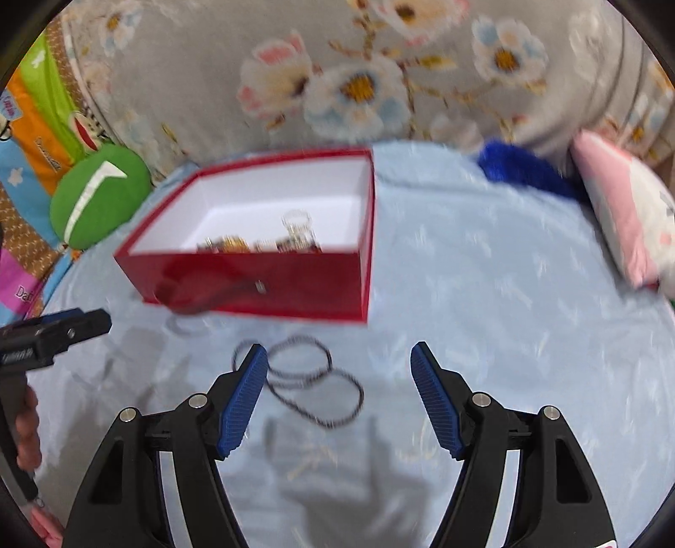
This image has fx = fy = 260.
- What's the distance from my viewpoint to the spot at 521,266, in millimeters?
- 288 mm
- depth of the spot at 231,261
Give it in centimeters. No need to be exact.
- 22 cm
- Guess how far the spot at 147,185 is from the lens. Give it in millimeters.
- 583 mm
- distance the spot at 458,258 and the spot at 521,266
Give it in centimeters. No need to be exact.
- 9 cm
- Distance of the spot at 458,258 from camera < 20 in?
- yes
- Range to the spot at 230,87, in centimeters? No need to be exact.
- 40 cm
